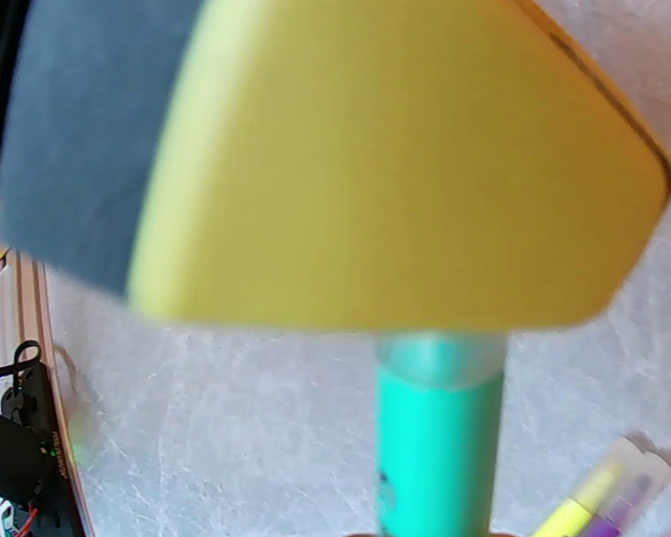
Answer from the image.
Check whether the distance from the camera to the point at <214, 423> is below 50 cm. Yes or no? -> Yes.
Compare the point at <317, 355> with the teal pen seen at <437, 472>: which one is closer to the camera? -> The teal pen seen at <437, 472>.
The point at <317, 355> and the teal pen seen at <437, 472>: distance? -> Roughly 28.0 cm.
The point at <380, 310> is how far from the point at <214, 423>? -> Roughly 32.5 cm.
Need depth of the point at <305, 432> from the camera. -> Roughly 31.3 cm.
